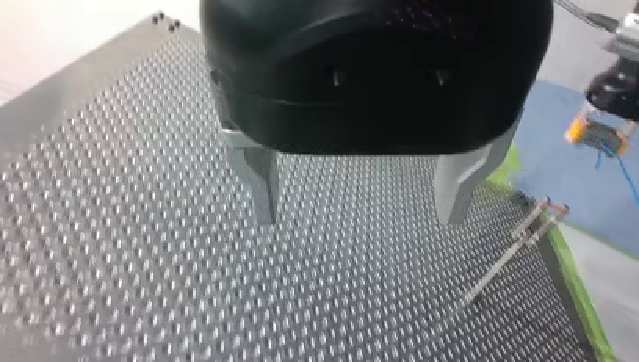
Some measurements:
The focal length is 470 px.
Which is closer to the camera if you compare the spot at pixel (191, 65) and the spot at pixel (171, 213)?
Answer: spot at pixel (171, 213)
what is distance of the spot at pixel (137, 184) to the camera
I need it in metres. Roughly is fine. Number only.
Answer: 0.51
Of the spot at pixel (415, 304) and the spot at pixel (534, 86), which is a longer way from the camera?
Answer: spot at pixel (534, 86)
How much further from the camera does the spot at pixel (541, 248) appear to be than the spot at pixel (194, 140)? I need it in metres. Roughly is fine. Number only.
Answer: 0.21
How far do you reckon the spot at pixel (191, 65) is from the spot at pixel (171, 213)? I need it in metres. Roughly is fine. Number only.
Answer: 0.36
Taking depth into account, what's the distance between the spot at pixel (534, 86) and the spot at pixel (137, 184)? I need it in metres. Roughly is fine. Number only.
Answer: 1.16
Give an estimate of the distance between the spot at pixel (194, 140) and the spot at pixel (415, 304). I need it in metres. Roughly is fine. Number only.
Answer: 0.35
